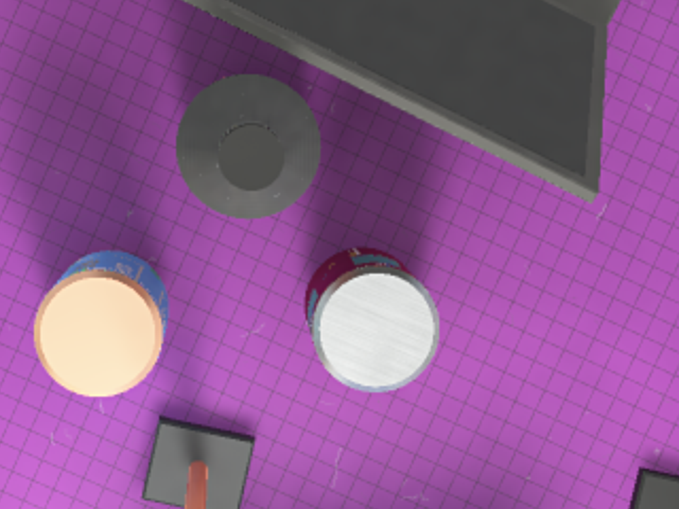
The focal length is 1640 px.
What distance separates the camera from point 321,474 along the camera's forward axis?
3.494 ft

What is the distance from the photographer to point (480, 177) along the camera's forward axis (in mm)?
1051

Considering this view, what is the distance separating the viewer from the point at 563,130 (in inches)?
35.32

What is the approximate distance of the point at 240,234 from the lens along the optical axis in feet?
3.427

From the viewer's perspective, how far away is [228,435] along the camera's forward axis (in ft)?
3.426

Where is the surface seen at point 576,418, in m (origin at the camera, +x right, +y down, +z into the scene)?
(0.154, 0.107, 1.072)

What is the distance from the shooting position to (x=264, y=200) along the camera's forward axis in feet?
2.730

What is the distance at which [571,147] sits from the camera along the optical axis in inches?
34.89

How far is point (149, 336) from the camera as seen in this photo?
0.937 m

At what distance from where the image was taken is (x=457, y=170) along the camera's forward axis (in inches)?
41.31
